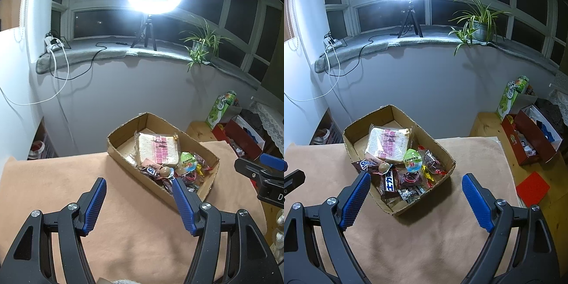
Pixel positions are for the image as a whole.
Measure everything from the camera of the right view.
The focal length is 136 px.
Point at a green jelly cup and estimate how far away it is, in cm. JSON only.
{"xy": [412, 160], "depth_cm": 28.0}
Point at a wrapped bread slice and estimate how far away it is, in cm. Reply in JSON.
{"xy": [388, 145], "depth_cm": 31.5}
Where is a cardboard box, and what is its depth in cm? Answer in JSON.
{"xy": [448, 162], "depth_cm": 28.2}
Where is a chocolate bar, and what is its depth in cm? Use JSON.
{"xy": [365, 164], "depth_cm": 27.0}
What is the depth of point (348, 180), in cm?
30.7
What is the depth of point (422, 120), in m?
0.853
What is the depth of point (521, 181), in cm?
49.4
